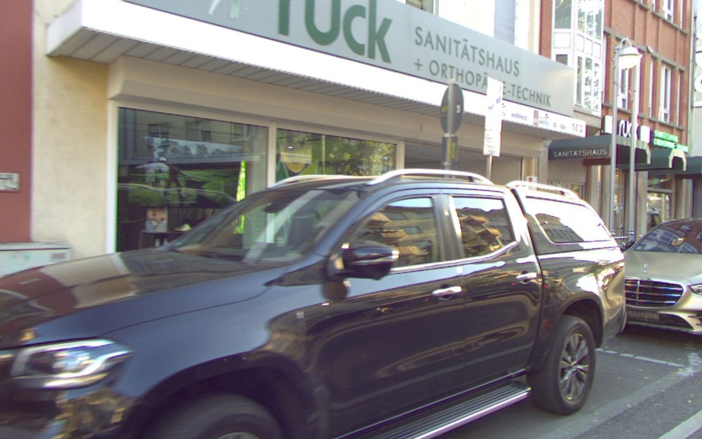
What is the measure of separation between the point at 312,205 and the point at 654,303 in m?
5.35

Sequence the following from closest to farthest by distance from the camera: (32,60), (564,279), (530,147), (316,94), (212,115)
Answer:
(564,279), (32,60), (212,115), (316,94), (530,147)

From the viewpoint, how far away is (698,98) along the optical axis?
57.4ft

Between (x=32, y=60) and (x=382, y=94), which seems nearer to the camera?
(x=32, y=60)

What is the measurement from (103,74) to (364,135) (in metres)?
3.86

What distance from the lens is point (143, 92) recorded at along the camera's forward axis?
5.84 m

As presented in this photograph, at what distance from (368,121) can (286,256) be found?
17.7 feet

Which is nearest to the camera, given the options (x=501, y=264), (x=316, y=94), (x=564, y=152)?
(x=501, y=264)

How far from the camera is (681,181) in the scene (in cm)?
1744

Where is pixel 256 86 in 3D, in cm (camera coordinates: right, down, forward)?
(-116, -155, 668)

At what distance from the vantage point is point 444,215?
3509mm

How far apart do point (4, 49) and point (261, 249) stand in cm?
394

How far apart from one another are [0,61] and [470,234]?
4.74 m

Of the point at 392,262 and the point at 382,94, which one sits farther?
the point at 382,94

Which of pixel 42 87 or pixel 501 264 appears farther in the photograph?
pixel 42 87

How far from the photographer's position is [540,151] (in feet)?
36.5

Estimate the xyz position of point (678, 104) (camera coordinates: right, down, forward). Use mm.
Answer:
(9719, -3292, 16836)

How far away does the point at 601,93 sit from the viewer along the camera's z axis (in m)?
12.7

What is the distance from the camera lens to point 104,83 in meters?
5.94

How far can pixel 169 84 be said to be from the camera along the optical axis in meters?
5.93

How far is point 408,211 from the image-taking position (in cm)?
375

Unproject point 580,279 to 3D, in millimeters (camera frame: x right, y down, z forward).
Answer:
(1765, 443, 4358)

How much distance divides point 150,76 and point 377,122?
3.39 metres
